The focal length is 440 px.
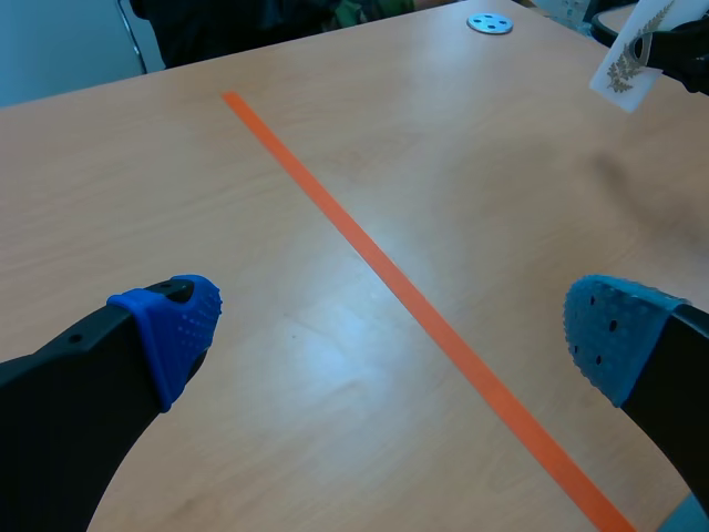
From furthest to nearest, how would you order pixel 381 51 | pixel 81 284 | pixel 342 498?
pixel 381 51 → pixel 81 284 → pixel 342 498

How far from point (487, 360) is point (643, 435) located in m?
0.112

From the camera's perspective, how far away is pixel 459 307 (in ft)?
1.161

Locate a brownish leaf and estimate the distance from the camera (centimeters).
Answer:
(623,69), 42.0 centimeters

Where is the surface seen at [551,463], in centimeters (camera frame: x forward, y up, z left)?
(28.3, -12.4, -12.6)

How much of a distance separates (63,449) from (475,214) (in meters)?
0.395

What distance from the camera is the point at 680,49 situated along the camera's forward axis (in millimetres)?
364

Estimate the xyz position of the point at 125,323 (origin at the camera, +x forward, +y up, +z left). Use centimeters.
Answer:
(8.2, -0.9, 4.4)

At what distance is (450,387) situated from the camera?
12.29 inches

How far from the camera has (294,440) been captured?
28.6 centimetres

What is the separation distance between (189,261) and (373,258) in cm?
15.7

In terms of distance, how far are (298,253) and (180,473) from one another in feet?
0.626

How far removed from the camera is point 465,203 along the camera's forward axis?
1.405 ft

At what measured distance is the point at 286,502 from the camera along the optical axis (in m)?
0.263

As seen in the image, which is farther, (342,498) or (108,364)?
(342,498)

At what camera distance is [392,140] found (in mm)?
484

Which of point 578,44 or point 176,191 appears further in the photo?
point 578,44

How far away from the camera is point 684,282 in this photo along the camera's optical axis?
0.380 m
